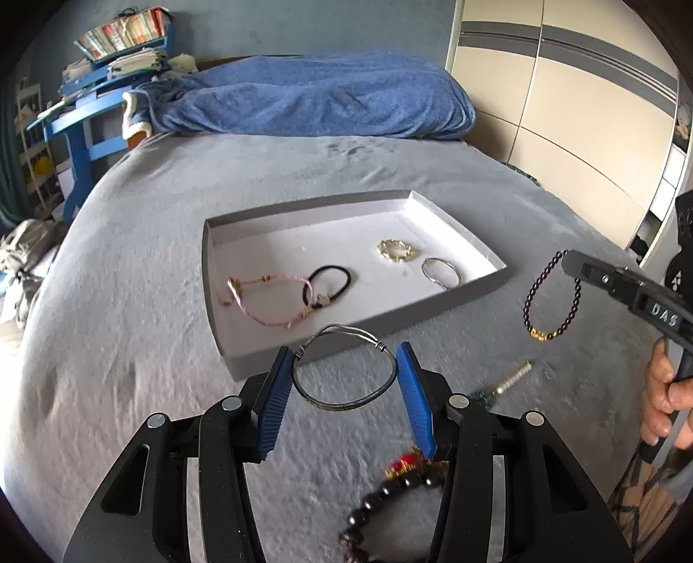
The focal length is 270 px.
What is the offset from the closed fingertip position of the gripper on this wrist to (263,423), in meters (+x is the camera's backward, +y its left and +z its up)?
(0.059, 0.025, -0.007)

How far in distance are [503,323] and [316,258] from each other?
21.6 cm

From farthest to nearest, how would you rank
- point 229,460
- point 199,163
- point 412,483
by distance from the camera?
point 199,163 > point 412,483 > point 229,460

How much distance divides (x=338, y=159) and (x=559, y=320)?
53.5cm

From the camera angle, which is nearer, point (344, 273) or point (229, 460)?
point (229, 460)

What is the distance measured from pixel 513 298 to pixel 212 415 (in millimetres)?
325

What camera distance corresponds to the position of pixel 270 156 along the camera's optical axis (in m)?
0.54

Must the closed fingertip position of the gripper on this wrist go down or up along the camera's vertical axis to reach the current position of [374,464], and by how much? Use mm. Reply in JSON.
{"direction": "down", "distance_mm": 81}

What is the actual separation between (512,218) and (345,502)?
554 millimetres

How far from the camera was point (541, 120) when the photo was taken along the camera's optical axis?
96.4 centimetres

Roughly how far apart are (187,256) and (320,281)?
0.16 m

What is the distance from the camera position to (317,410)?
0.561 ft

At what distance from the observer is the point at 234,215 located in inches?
11.10

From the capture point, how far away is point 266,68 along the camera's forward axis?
2.651ft

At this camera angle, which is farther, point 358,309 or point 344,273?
point 344,273

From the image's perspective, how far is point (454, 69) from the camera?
1.42 m

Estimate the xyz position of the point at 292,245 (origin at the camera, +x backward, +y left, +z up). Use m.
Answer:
(-0.301, 0.063, 0.047)

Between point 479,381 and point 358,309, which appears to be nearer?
point 479,381

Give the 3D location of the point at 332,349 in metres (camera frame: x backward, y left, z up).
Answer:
(-0.201, 0.011, -0.049)

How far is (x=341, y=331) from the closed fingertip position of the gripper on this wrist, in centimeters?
1.5

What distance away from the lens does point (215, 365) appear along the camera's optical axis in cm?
18.5

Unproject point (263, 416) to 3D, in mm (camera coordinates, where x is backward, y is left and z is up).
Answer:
(-72, 26, -40)

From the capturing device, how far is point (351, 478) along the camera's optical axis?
137mm

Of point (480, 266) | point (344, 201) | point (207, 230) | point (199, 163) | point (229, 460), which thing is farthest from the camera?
point (199, 163)

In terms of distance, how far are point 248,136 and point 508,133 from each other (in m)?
1.48

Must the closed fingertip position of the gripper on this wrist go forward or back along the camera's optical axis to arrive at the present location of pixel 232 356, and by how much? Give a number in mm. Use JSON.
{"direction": "forward", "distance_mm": 21}

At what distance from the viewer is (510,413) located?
0.17 m
